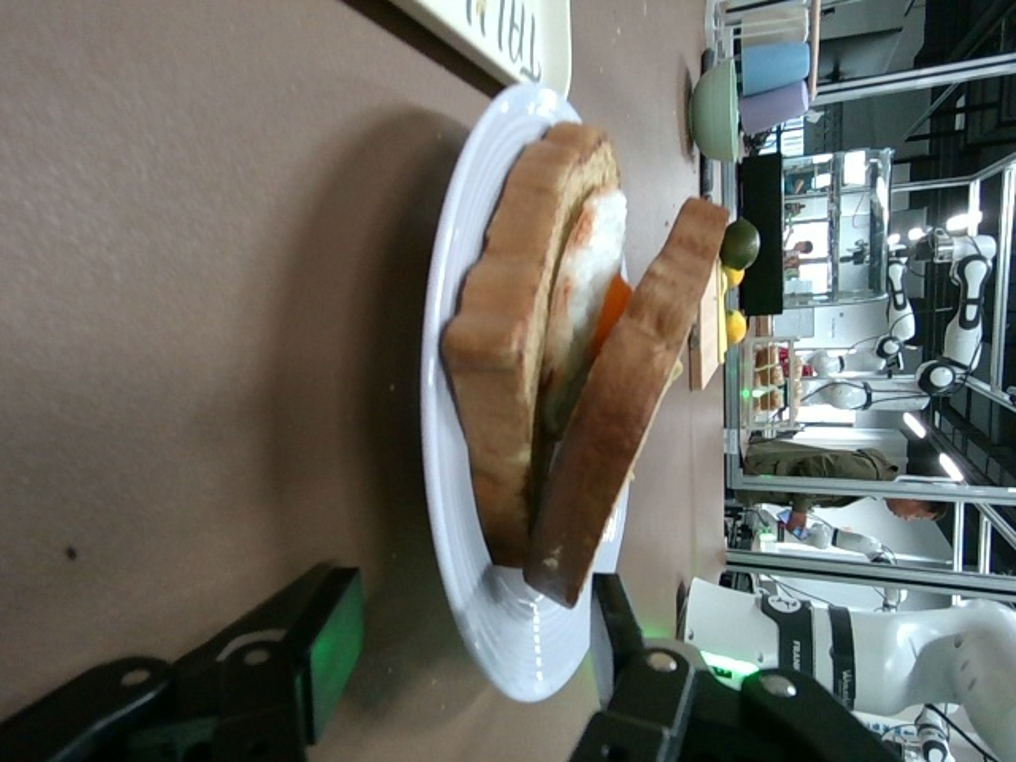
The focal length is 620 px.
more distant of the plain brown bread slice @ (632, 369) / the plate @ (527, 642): The plate.
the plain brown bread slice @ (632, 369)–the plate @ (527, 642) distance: 103 mm.
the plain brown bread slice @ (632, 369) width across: 19 mm.
